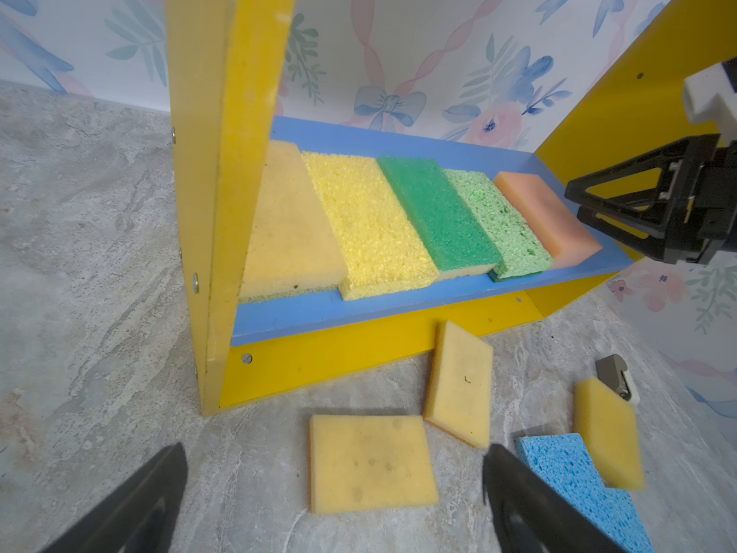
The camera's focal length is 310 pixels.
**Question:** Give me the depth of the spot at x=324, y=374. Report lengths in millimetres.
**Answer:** 304 mm

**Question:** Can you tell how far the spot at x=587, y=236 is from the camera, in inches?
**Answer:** 13.4 in

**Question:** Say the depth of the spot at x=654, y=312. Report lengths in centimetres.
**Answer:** 70.4 cm

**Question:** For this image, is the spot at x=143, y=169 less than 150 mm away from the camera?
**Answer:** no

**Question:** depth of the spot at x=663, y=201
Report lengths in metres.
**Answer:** 0.265 m

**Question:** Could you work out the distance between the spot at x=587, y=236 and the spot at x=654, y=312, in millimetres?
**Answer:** 522 mm

